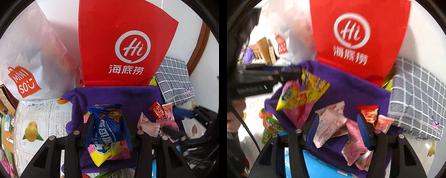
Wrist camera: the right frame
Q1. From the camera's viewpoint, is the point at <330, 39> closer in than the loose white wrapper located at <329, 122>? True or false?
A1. False.

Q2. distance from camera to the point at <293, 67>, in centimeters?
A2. 15.0 cm.

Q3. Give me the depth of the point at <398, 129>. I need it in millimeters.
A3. 142 mm.

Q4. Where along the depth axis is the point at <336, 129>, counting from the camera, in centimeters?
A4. 15.0 cm.

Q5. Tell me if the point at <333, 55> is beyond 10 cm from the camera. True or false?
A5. True.

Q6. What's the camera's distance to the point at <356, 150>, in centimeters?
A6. 11.0 cm.

